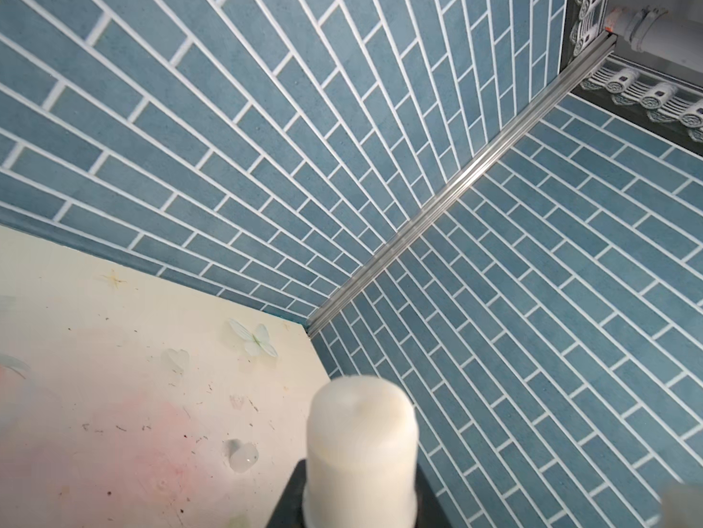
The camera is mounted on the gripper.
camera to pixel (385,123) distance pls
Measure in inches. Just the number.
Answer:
23.4
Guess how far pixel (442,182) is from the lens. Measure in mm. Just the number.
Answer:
788
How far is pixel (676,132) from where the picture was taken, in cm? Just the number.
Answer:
62.9
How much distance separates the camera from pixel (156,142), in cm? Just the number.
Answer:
43.0
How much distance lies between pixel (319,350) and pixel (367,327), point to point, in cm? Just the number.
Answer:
15.3
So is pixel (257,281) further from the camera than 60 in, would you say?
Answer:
Nope.
